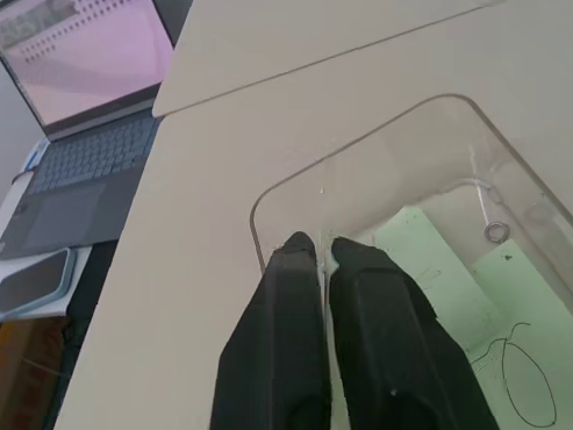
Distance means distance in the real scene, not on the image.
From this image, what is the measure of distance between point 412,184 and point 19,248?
28.64 inches

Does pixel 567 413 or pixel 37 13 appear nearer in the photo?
pixel 567 413

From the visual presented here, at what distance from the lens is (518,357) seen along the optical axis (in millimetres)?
163

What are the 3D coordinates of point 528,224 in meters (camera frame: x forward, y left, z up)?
(0.201, -0.107, -0.004)

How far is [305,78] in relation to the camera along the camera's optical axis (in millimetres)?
343

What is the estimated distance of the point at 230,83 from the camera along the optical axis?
0.397 m

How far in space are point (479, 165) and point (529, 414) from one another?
12.1 cm

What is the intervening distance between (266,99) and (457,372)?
1.026ft

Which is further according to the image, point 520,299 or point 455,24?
point 455,24

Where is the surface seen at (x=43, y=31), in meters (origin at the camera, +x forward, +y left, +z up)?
(0.775, 0.418, 0.316)

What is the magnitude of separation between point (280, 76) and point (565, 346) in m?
0.277

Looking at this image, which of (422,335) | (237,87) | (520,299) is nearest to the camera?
(422,335)

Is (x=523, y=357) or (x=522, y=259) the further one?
(x=522, y=259)

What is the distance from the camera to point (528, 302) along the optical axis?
174 millimetres

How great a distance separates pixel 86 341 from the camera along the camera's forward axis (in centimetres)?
29.5

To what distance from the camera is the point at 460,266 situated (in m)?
0.190

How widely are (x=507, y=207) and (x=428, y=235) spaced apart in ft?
0.130

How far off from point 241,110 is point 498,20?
189mm

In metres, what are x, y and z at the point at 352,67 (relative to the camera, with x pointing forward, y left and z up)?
(0.320, -0.046, 0.103)

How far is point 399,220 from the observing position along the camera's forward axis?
0.732 feet

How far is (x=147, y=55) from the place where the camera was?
2.549ft

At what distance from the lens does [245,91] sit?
0.375m

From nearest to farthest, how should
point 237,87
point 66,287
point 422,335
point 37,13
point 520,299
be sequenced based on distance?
point 422,335 < point 520,299 < point 237,87 < point 66,287 < point 37,13
